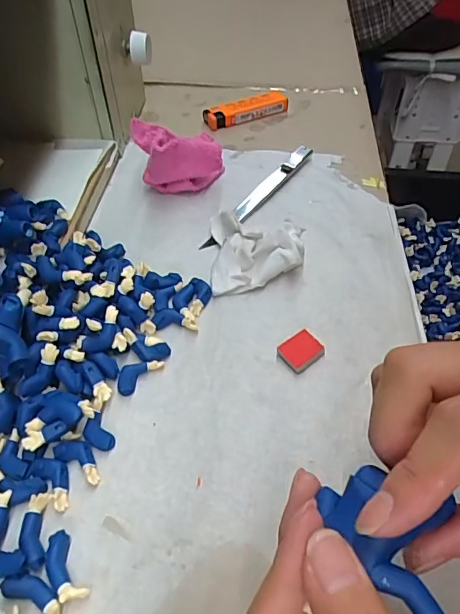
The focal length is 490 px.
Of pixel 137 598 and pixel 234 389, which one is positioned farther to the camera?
pixel 234 389

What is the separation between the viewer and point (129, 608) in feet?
0.646

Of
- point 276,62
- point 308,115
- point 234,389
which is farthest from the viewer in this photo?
point 276,62

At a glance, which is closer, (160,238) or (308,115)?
(160,238)

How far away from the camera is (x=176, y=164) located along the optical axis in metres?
0.349

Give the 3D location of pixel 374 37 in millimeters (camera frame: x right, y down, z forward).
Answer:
(307, -572, 1033)

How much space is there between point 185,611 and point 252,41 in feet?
2.493

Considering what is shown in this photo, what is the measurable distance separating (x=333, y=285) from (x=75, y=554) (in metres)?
0.206

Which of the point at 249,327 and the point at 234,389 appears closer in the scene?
the point at 234,389

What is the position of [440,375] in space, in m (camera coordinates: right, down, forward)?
(0.063, 0.021, 0.146)

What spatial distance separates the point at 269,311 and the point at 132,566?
0.156 meters

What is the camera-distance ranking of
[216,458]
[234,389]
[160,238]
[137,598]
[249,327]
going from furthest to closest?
[160,238], [249,327], [234,389], [216,458], [137,598]

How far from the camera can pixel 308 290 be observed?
1.017 feet

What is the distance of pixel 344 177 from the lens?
15.32 inches

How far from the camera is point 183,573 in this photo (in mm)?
204

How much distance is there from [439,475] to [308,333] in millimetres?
154

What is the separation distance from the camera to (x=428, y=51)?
3.480 ft

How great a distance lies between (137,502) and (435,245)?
1.900ft

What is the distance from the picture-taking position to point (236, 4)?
0.703 m

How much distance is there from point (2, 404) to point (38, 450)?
0.098 ft

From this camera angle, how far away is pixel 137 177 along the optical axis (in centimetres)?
38.9

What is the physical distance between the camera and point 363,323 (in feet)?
0.950

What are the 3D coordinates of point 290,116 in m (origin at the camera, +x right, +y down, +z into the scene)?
(0.056, -0.176, 0.451)
